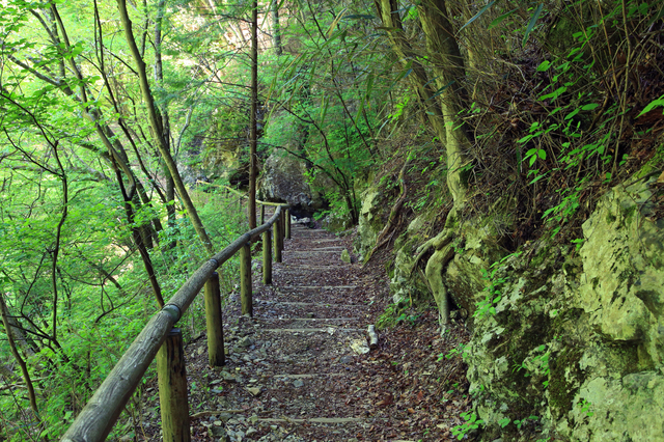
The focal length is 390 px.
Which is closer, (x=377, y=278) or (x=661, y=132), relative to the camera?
(x=661, y=132)

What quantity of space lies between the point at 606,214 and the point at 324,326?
137 inches

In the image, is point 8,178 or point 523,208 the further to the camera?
point 8,178

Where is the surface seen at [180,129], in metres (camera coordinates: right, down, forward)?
(-5.10, -3.08, 13.14)

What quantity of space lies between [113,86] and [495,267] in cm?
1266

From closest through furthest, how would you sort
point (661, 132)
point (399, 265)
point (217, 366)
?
point (661, 132) < point (217, 366) < point (399, 265)

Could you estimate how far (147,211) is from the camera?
22.5 ft

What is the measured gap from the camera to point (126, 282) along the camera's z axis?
30.1ft

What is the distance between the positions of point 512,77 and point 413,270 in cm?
233

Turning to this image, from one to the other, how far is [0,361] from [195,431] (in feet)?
25.0

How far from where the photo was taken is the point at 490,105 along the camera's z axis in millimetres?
2996

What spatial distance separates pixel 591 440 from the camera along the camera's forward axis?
1.79 m

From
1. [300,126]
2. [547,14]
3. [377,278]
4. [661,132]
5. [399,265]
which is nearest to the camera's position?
[661,132]

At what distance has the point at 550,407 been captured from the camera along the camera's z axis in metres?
2.13

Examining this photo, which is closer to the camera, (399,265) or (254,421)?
(254,421)

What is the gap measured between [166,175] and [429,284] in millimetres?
8716

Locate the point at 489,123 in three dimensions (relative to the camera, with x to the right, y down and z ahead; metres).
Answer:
(1.37, -0.84, 3.41)

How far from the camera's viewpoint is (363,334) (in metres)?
4.58

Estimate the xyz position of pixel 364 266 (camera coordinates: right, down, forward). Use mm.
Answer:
(605, 835, 7254)

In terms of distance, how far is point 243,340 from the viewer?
14.2 ft

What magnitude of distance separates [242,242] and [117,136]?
4.21 m

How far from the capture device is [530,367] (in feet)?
7.74

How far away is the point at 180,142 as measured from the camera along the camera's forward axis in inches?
444
